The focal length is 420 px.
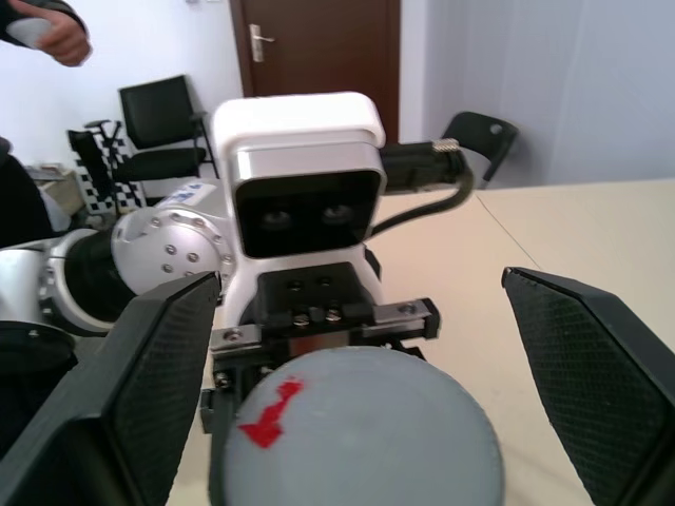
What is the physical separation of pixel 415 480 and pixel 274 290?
8.1cm

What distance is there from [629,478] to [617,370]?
1.6 cm

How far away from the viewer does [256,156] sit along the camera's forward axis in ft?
0.363

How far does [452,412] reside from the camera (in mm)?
81

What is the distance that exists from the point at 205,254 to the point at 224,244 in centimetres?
1.2

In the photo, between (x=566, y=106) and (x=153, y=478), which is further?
(x=566, y=106)

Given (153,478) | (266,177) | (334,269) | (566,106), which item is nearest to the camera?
(153,478)

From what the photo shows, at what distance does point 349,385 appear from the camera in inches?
3.27

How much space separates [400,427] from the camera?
0.077 meters

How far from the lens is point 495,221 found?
21.94 inches

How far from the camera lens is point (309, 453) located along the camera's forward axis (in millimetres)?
73

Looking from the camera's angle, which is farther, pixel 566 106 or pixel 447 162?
pixel 566 106

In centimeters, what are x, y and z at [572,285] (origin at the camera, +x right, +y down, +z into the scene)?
(4.7, 0.6, 8.0)

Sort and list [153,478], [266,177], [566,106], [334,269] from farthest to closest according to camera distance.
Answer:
[566,106] → [334,269] → [266,177] → [153,478]

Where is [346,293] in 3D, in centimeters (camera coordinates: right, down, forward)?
(0.5, 1.4, 13.9)

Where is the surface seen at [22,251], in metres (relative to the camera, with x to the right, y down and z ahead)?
(-0.177, -0.001, 0.234)

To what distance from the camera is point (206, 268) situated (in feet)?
0.724

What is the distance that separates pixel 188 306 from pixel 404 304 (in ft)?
0.269

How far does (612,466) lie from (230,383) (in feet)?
0.332

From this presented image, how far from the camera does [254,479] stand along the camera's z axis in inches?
2.80

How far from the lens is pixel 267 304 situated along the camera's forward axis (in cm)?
13.4

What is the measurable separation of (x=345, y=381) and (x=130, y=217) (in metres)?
0.191

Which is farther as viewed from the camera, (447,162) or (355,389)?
(447,162)
